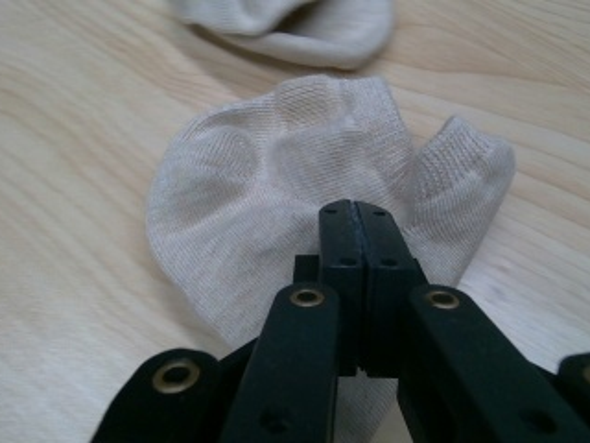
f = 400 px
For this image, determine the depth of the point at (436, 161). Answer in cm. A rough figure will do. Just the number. 9
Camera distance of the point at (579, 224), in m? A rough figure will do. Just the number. 0.12
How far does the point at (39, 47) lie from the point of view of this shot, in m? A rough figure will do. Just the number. 0.16
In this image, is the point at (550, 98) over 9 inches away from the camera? no
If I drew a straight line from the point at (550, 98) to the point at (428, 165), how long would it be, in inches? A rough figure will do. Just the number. 3
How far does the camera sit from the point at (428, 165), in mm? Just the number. 94
